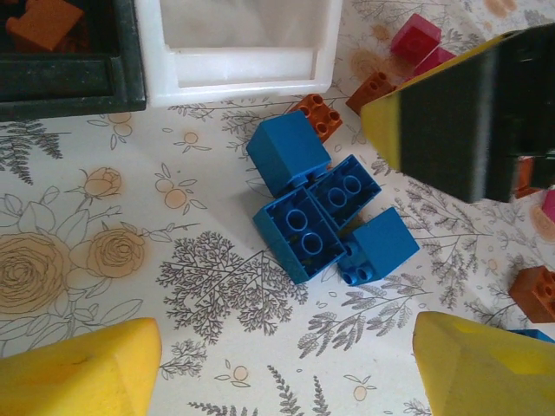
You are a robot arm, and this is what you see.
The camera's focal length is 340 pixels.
[request] Viewing the camera frame through a mirror by mistake, on which side of the gripper would the brown-orange lego at (x=532, y=289) seem to be, left or right?
[reply] left
[request] Looking from the camera, where would a wedge on the brown-orange lego at (x=532, y=289) stop it from drifting sideways into the orange brick at (x=376, y=87), right or left?
[reply] left
[request] To put the orange brick at (x=376, y=87) on the opposite side of the blue brick at (x=288, y=153) in the camera's view, should it be moved left or right?
[reply] left
